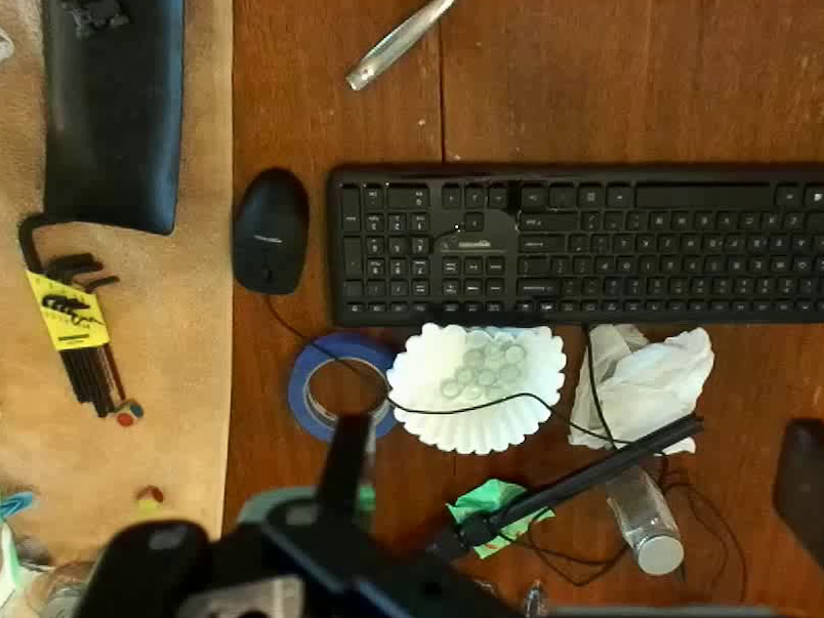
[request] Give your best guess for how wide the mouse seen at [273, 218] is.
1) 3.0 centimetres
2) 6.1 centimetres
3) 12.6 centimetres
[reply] 2) 6.1 centimetres
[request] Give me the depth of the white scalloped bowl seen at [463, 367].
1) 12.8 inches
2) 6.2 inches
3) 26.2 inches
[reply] 3) 26.2 inches
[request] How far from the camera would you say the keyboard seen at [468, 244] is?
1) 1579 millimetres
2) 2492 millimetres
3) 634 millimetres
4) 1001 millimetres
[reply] 3) 634 millimetres
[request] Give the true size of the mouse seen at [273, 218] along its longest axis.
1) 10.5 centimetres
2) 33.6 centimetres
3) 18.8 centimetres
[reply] 1) 10.5 centimetres
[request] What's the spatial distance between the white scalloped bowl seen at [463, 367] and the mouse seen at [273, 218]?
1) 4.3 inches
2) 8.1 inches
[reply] 2) 8.1 inches
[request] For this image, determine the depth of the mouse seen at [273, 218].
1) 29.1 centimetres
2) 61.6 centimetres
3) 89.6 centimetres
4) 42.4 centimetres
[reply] 2) 61.6 centimetres
